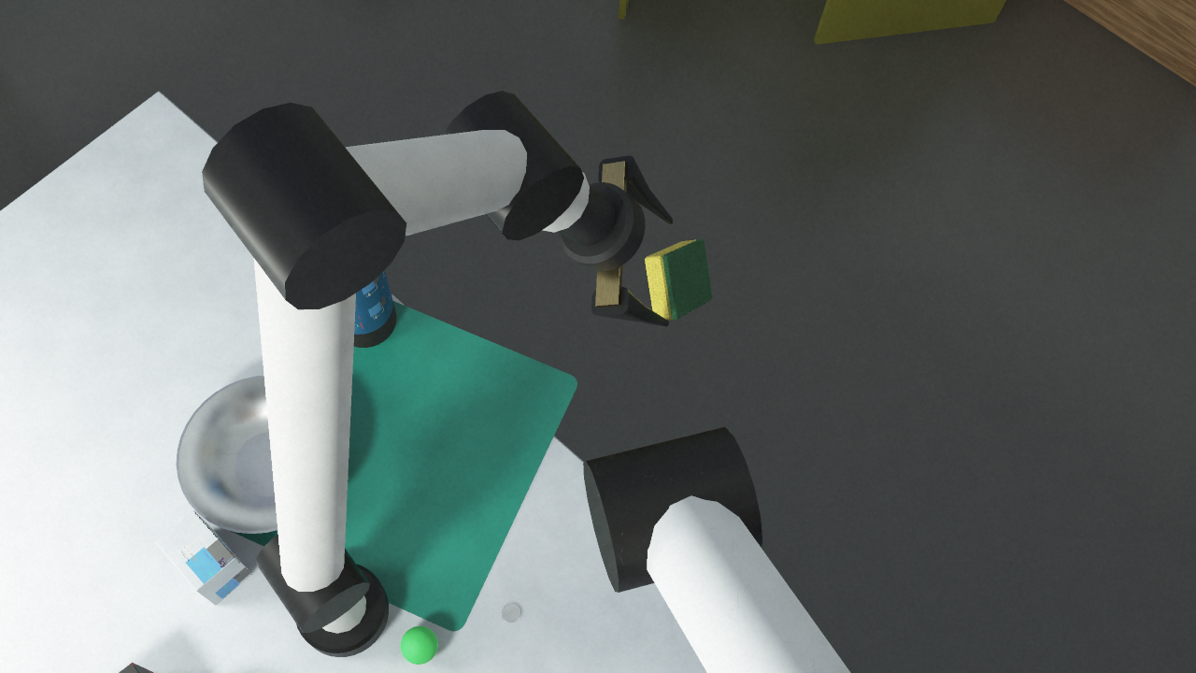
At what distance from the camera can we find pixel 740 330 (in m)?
2.26

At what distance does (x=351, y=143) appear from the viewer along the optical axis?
2.39 m

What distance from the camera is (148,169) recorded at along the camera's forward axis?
1.48 meters

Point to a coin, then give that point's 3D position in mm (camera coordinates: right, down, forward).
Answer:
(511, 612), at (-95, 304, 1274)

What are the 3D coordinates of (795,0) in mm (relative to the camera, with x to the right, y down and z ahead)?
(444, -754, 2596)

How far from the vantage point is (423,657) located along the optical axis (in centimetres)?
122.2

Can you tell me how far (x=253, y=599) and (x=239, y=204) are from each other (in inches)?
31.31

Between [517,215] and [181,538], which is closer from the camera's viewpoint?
[517,215]

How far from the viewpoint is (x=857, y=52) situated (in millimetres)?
2544

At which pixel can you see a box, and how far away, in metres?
(204, 558), 1.208 metres

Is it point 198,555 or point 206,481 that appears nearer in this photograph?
point 198,555

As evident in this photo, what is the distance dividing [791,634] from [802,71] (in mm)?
2044

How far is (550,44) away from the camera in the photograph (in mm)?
2517

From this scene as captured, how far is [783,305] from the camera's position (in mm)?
2283

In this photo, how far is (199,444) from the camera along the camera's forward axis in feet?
4.30

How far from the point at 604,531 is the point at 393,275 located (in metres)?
1.59

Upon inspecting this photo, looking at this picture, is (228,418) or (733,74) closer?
(228,418)

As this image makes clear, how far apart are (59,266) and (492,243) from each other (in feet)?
3.29

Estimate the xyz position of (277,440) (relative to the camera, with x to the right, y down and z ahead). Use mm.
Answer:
(-222, 72, 802)
